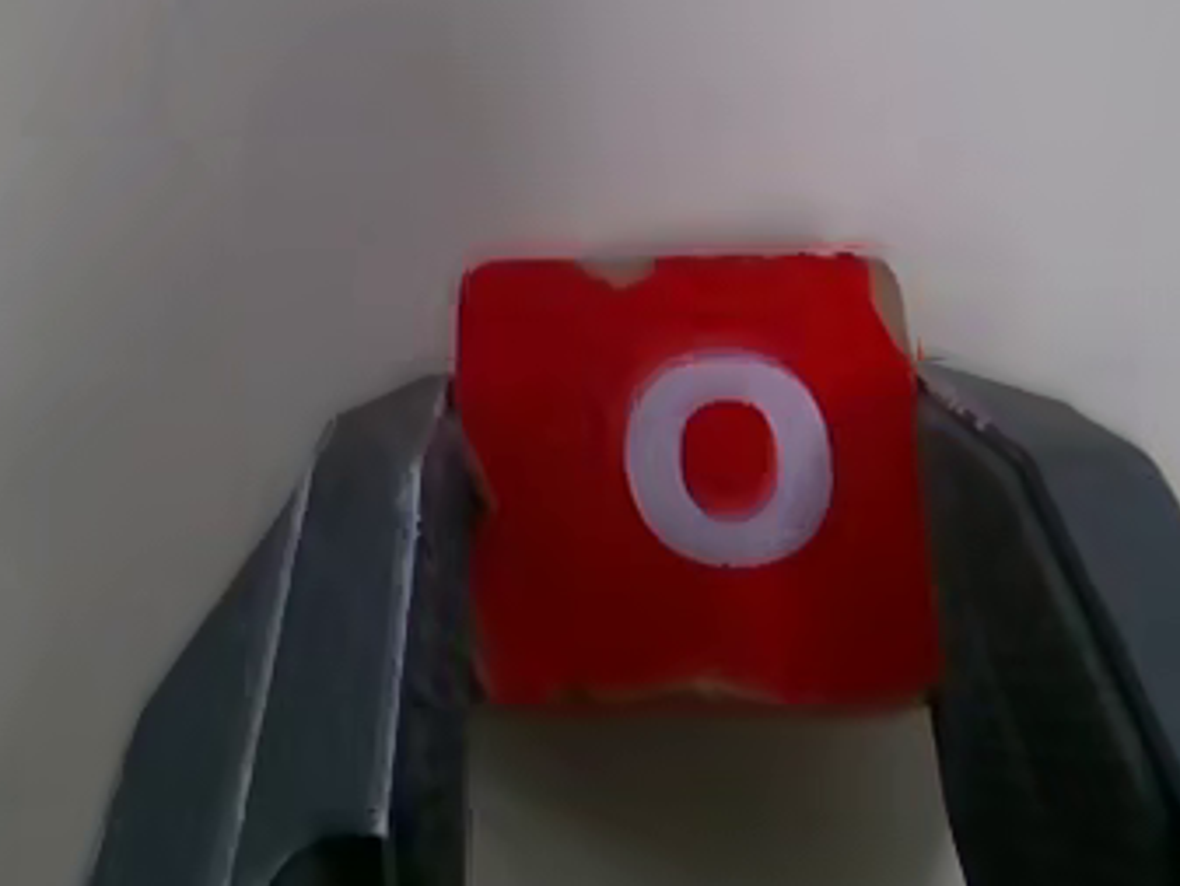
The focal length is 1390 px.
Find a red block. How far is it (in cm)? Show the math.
Location: (691, 425)
Endpoints: (691, 257), (700, 698)
Apparent span = √((700 - 691)² + (698 - 257)²) = 441 px
True span ≈ 2.9 cm
Distance from the camera = focal length × true span / apparent span = 1390 × 2.9 / 441 = 9.1 cm
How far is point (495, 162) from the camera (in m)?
0.110
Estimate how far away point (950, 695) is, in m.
0.083
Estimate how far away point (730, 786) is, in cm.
9.7
